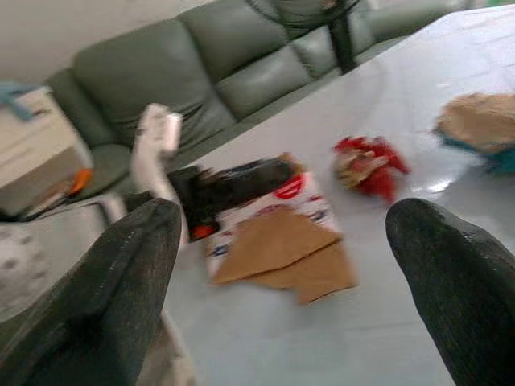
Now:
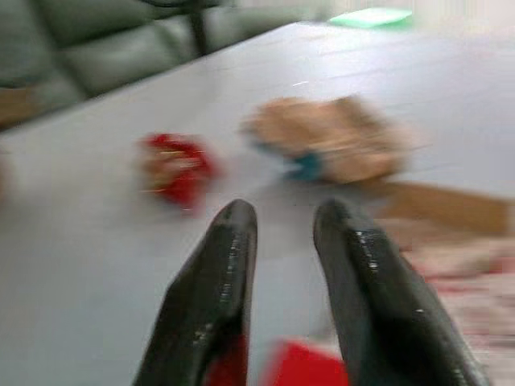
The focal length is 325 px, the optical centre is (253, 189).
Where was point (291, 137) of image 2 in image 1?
[486, 130]
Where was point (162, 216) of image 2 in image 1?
[361, 208]
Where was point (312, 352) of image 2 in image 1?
out of view
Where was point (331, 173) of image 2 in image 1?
out of view
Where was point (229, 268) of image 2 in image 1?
on the gripper
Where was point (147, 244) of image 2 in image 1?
[355, 230]
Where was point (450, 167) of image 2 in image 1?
out of view
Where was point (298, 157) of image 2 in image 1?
[495, 148]
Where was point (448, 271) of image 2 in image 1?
out of view
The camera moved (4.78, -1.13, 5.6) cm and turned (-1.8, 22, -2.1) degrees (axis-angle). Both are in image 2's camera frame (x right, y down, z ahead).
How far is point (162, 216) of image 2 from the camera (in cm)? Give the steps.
Match in image 1: (361, 208)
Lens distortion: small
Corrected for the turn = (361, 208) rotated by (1.8, -22, 2.1) degrees = (232, 198)
Parallax in x = 232 - 162 = 70 px
Pixels from centre = 232 - 253 = -21 px
Depth = (focal length × move right - pixels from centre × move ahead) / parallax = (325 × 4.78 - (-21) × 5.6) / 70 = (1553.5 - (-117.6)) / 70 = 1671.1 / 70 = 23.9 cm
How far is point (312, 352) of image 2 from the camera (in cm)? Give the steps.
Match in image 1: out of view, so can't triangulate
Depth by eye ≈ 14.0 cm
